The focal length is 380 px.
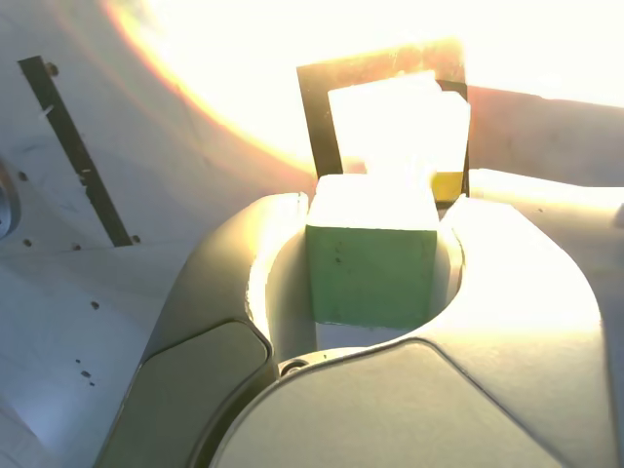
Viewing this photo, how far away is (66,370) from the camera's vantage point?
436 mm

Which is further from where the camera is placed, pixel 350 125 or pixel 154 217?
pixel 154 217

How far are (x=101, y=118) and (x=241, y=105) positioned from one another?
0.350ft

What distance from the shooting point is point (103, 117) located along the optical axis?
270 millimetres

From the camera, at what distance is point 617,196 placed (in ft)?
0.767

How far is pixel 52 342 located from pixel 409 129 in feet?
1.416

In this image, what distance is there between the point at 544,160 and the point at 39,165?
0.366 meters

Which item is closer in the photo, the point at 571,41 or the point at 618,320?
the point at 571,41

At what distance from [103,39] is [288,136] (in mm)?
133

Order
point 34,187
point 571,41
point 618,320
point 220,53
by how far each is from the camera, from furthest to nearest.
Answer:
1. point 34,187
2. point 618,320
3. point 220,53
4. point 571,41

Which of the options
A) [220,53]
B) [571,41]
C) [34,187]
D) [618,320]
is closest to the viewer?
[571,41]

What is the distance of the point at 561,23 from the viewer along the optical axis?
0.646ft

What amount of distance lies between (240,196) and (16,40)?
18.0cm

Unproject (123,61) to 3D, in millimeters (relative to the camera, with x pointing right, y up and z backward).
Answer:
(-122, 113, -248)

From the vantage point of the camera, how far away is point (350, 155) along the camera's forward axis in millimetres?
251

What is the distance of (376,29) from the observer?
21.3cm

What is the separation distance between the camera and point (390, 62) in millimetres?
220

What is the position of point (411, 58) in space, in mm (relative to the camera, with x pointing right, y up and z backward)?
(59, 101, -217)

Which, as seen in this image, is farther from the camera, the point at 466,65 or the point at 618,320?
the point at 618,320

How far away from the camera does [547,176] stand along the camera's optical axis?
0.772 ft

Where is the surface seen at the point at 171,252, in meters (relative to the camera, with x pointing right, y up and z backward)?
(-0.116, -0.015, -0.319)

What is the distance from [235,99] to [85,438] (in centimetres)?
51.1

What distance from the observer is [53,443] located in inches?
20.89
